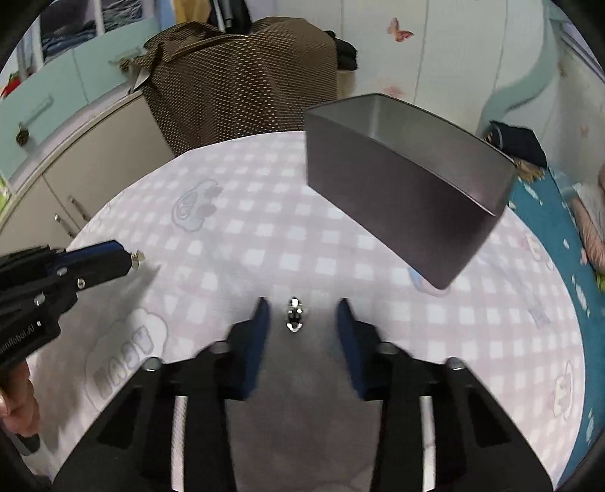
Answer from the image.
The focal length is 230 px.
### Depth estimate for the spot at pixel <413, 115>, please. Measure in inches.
6.4in

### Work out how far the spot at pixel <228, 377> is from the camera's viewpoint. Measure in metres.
0.069m

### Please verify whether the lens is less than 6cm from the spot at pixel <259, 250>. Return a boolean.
false

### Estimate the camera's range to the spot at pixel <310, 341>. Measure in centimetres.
11.9cm

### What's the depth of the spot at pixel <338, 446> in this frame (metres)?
0.082m

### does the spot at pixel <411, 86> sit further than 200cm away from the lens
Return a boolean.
false

